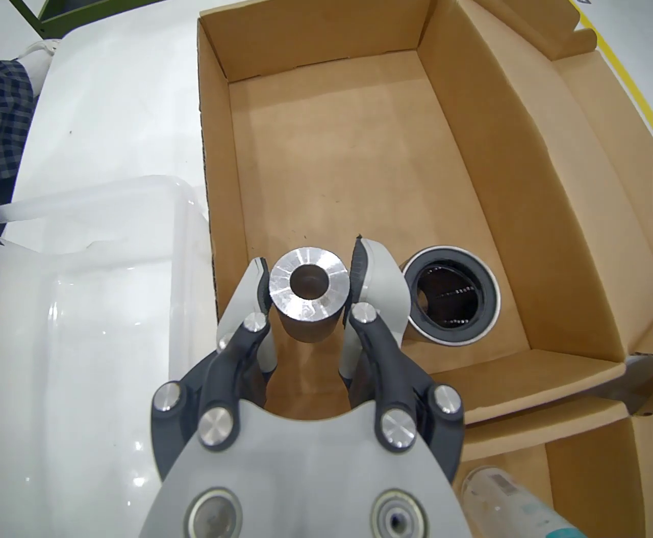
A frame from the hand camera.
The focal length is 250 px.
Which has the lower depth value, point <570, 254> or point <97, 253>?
point <570, 254>
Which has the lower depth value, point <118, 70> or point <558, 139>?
point <558, 139>
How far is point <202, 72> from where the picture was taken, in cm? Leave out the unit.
17.7
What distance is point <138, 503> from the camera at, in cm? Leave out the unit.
17.0
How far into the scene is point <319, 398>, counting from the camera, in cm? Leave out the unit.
17.0
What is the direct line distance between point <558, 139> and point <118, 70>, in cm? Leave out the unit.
44.8
